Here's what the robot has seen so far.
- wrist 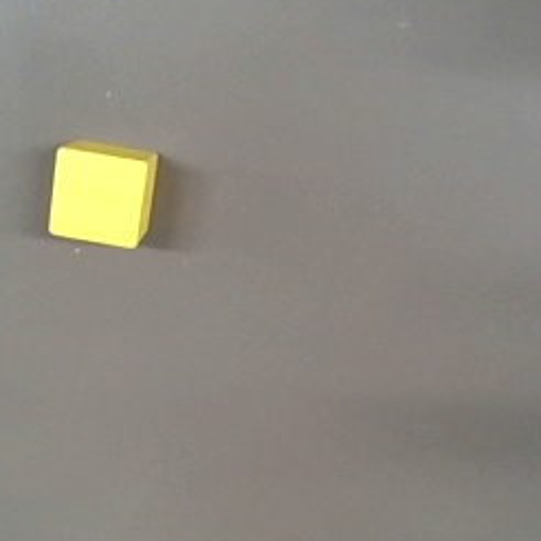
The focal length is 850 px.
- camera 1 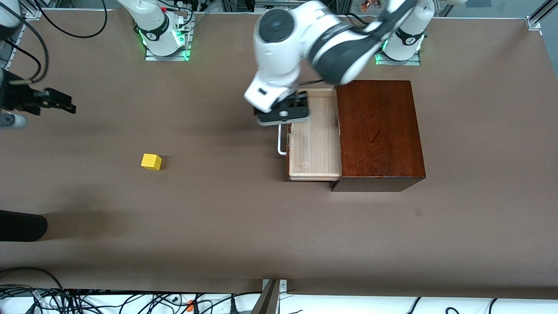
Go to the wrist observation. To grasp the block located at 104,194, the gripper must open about 55 mm.
